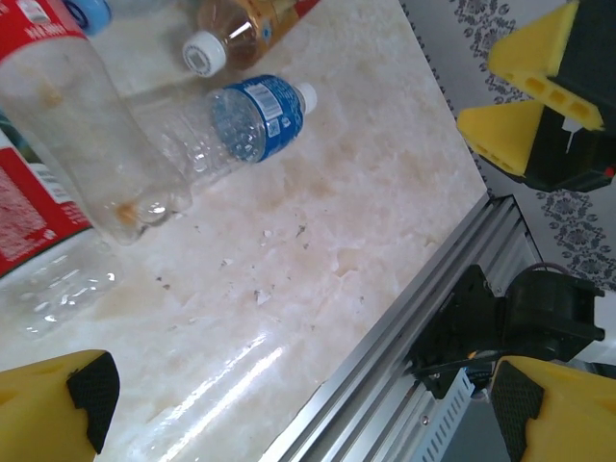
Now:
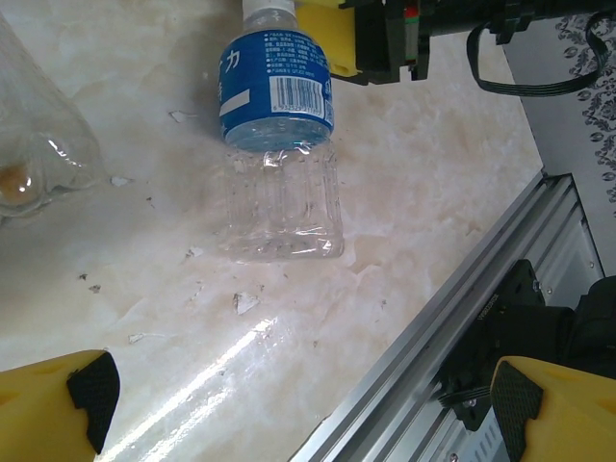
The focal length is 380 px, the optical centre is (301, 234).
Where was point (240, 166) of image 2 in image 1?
[253, 202]
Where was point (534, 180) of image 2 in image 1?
[481, 201]
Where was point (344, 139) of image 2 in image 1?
[324, 178]
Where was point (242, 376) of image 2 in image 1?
[263, 349]
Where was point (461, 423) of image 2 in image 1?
[430, 393]
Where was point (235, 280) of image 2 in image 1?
[254, 281]
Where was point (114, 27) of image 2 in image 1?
[169, 115]
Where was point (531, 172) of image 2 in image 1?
[477, 195]
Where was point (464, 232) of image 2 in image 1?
[422, 244]
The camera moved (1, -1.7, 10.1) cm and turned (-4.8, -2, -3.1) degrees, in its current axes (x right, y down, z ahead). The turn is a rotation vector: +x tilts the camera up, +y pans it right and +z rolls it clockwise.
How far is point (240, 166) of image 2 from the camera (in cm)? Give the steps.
In image 1: (253, 202)
Lens distortion: small
With the camera's turn undone = (253, 202) rotated by (4.8, 2, 3.1) degrees = (269, 168)
Parallax in x = 269 - 240 = 29 px
Pixels from centre = 269 - 301 = -32 px
Depth = (focal length × move right - pixels from centre × move ahead) / parallax = (380 × 1 - (-32) × 10.1) / 29 = (380 - (-323.2)) / 29 = 703.2 / 29 = 24.2 cm
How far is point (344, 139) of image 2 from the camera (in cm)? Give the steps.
In image 1: (324, 178)
Lens distortion: small
With the camera's turn undone = (324, 178) rotated by (4.8, 2, 3.1) degrees = (342, 147)
Parallax in y = 147 - 139 = 8 px, too small to triangulate
Depth by eye ≈ 29.1 cm
